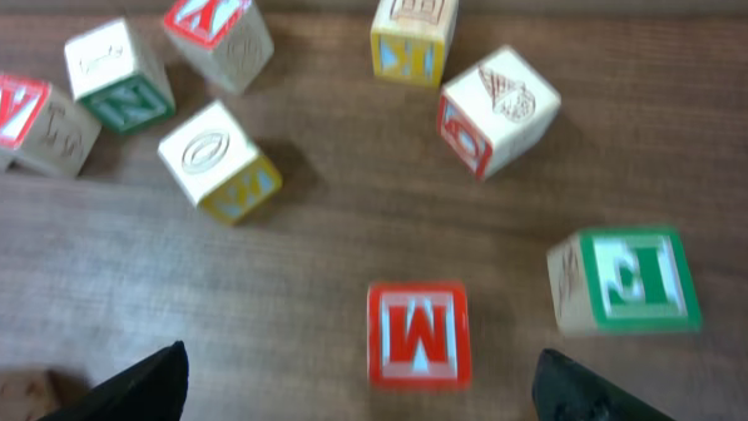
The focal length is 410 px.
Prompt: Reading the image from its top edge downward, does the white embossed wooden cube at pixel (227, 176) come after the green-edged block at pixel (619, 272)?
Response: no

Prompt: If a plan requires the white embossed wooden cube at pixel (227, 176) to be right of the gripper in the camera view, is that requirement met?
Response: no

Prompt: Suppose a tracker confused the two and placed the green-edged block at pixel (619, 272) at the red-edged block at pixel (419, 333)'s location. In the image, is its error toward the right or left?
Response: left

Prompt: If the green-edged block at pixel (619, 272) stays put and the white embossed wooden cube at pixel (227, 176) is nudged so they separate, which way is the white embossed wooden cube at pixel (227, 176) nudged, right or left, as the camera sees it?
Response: left

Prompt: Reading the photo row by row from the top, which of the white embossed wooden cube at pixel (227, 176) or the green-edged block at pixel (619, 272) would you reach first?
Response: the white embossed wooden cube

